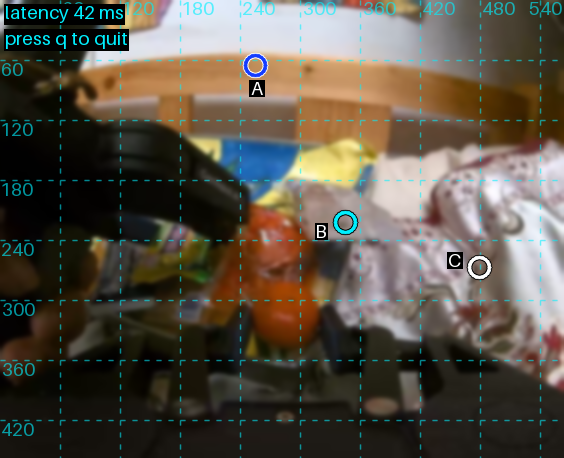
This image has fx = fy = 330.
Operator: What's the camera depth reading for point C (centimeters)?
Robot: 20.1 cm or so.
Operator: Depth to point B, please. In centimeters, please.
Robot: Depth: 17.4 cm.
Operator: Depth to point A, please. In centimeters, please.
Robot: Looks like 37.5 cm.
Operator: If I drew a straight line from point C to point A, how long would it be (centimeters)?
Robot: They're about 33.7 cm apart.
